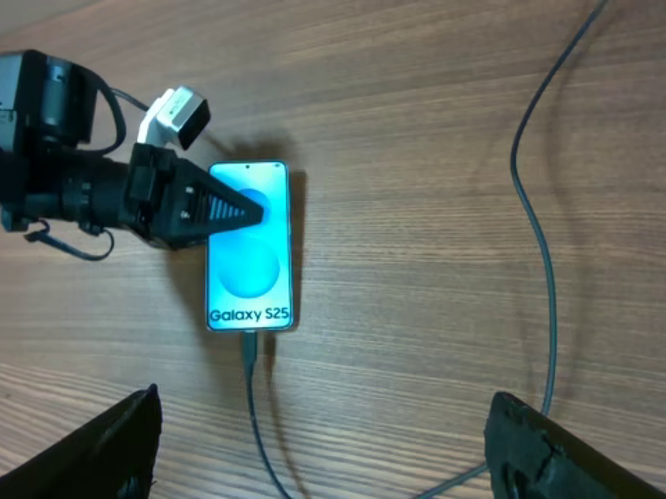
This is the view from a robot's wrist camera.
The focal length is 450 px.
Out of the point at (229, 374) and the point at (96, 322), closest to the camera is the point at (229, 374).
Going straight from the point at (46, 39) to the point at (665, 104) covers 77.0 centimeters.
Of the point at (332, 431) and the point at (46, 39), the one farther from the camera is the point at (46, 39).
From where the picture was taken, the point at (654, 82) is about 31.1 centimeters away.
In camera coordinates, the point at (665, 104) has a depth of 30.5 centimeters.
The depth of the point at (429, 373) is 31.7 centimeters.
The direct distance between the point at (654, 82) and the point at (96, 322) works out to 52.2 centimeters.
